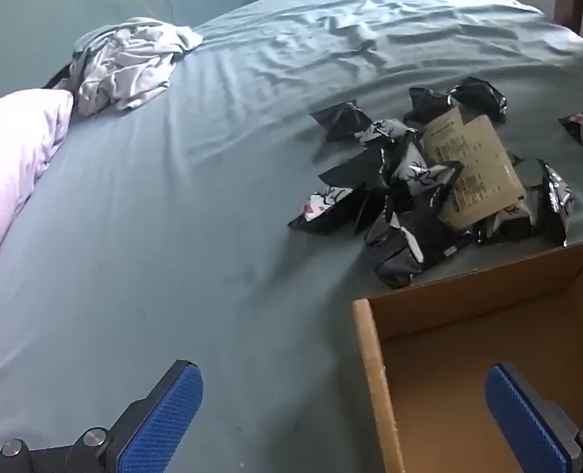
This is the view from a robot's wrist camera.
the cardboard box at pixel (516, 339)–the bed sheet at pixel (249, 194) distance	26.6 cm
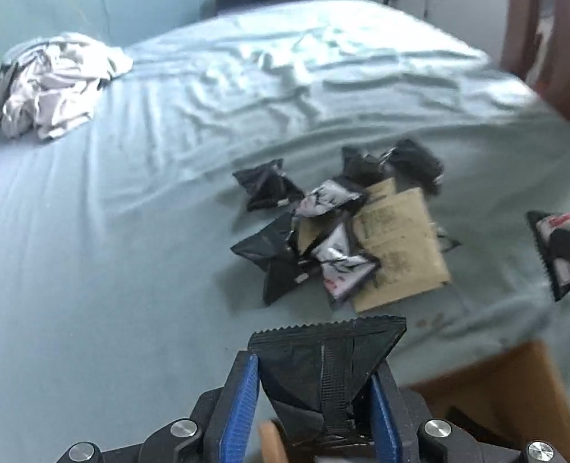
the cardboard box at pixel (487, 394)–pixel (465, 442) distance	19.3 cm
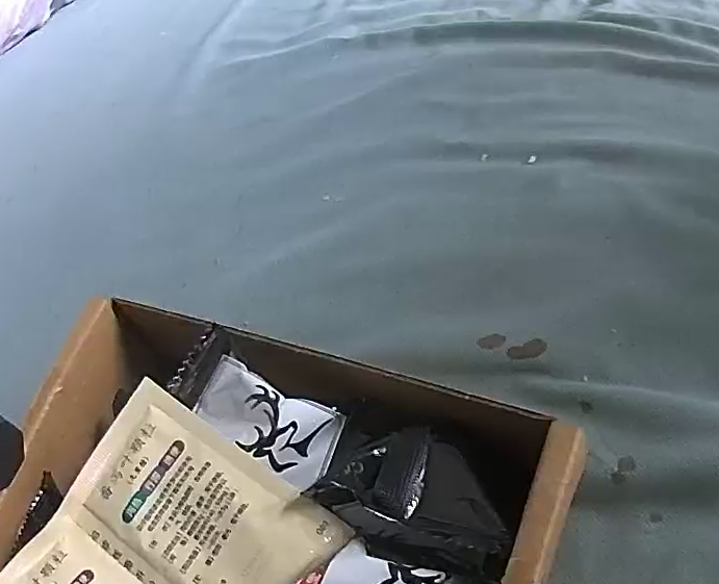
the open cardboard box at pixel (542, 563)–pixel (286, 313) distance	18.0 cm
